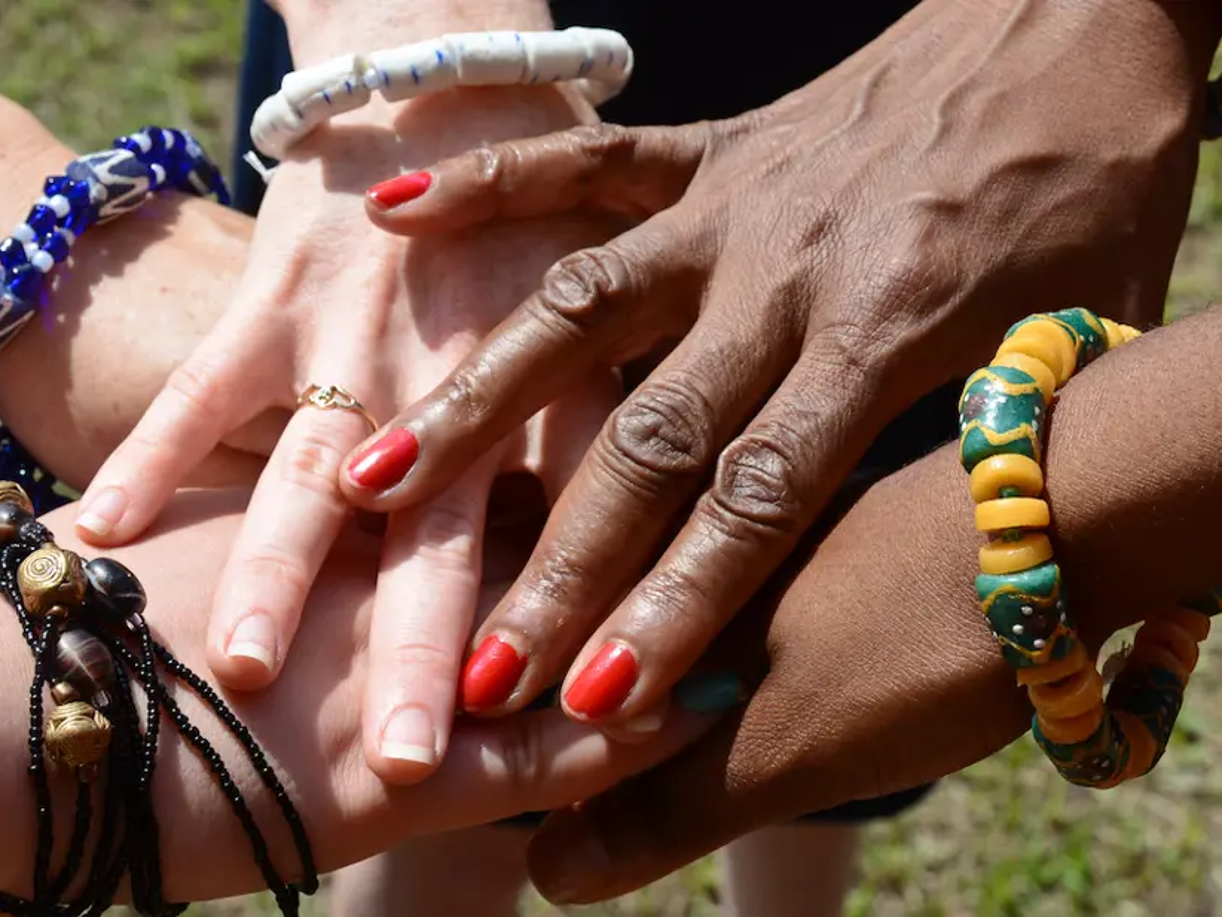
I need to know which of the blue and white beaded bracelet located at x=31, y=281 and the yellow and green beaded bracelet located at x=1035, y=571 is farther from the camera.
blue and white beaded bracelet
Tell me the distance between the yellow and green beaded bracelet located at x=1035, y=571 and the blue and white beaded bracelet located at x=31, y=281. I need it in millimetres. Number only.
193
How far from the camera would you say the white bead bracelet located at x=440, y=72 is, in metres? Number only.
0.485
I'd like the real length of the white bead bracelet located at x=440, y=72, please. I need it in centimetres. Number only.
7.0
